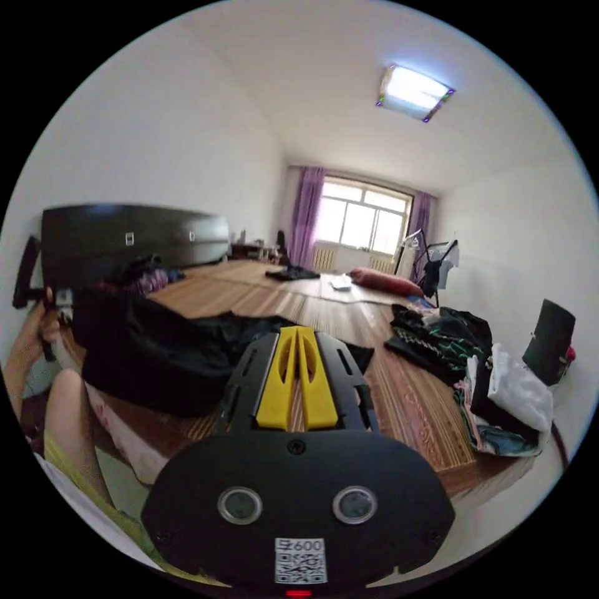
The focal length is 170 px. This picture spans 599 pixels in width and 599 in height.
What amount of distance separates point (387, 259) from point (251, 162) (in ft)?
15.556

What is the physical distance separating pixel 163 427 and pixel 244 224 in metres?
3.570

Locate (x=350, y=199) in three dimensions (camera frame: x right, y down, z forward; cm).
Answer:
(167.0, -341.7, 484.8)

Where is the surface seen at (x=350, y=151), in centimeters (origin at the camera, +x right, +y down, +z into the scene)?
(130.4, -385.1, 324.2)

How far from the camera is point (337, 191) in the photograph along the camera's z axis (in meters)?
4.803

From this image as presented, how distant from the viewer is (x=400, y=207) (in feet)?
15.329

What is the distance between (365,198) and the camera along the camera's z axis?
188.04 inches

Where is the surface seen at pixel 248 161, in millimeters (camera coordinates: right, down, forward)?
(-944, -2759, 2575)

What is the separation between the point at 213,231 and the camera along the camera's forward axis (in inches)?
88.61

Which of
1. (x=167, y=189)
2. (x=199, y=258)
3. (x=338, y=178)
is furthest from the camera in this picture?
(x=338, y=178)

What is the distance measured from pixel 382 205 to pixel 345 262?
2332mm

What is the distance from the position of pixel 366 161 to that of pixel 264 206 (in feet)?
9.904

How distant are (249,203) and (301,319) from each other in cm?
322.8

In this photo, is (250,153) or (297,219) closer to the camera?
(250,153)

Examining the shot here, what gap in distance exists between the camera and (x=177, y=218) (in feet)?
5.074

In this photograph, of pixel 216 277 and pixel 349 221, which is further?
pixel 349 221

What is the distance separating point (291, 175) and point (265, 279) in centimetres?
480.9

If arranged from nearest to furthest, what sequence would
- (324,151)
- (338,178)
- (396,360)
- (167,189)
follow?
(396,360)
(167,189)
(324,151)
(338,178)

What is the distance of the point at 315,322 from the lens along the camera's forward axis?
0.949 m

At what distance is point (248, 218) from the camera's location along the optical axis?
127.58 inches

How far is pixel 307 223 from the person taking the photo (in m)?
4.937

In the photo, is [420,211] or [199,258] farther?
[420,211]

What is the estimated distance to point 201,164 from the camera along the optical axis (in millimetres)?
1629
